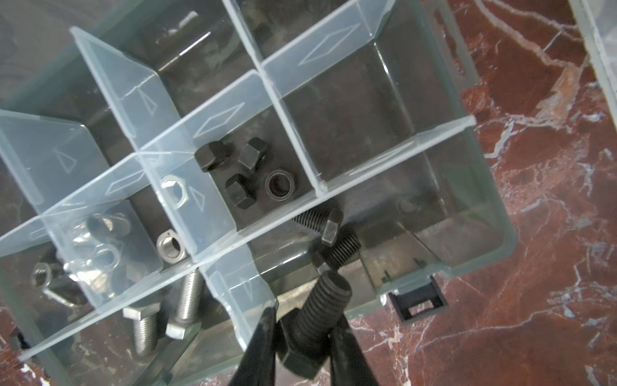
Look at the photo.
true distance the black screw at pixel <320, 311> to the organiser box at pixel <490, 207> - 9.8 cm
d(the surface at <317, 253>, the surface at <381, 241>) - 4.9 cm
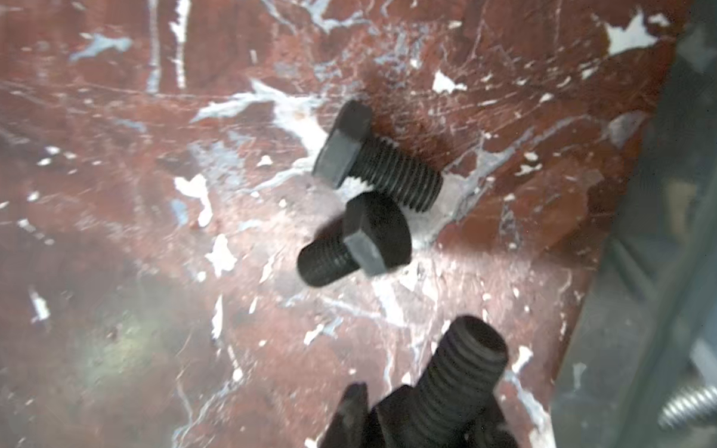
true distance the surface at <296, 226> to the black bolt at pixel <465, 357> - 7.6 cm
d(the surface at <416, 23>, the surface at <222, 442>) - 17.1 cm
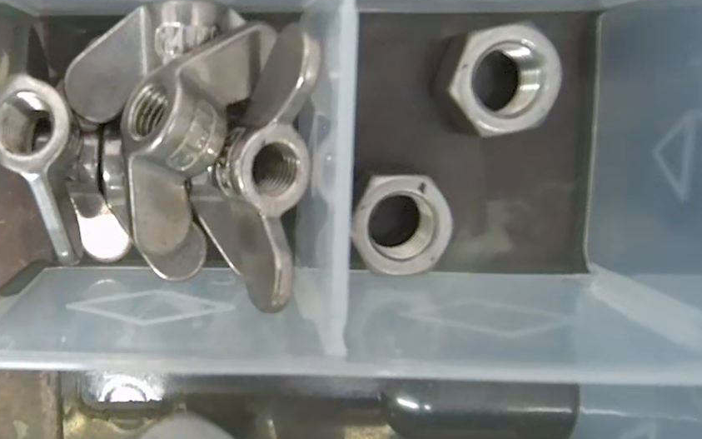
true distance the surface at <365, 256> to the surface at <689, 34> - 7.7 cm
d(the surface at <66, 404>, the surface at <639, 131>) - 16.0 cm
